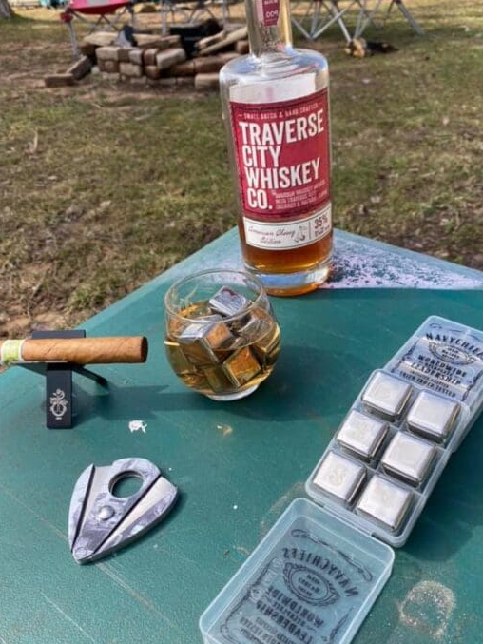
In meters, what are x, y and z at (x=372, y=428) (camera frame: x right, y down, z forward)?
(0.12, 0.10, 0.53)

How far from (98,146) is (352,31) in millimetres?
3300

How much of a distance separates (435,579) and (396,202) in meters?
2.01

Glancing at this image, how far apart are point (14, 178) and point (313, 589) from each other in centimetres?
273

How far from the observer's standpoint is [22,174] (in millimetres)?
2818

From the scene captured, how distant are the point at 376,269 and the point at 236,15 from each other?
6.97 m

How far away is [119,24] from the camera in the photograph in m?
6.36

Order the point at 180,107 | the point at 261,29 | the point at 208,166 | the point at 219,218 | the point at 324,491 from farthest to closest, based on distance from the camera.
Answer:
the point at 180,107 > the point at 208,166 > the point at 219,218 > the point at 261,29 > the point at 324,491

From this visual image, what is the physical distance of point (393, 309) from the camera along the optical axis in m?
0.80

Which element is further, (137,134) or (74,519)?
(137,134)

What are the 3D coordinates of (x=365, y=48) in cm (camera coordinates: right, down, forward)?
(94, -207, 443)

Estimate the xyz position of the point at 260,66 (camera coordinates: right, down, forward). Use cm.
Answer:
(2, -32, 73)

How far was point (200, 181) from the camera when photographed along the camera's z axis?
2591 millimetres

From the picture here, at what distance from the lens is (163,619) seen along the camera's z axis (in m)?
0.47

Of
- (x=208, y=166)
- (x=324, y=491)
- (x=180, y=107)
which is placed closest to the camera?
(x=324, y=491)

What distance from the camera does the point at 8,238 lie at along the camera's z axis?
2.23 meters

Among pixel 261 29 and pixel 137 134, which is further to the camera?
pixel 137 134

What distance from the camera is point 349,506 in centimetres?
51

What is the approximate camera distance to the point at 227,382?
630 mm

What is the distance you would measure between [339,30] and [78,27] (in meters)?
3.14

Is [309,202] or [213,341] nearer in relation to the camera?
[213,341]

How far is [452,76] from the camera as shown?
370 cm

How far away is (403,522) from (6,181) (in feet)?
8.92
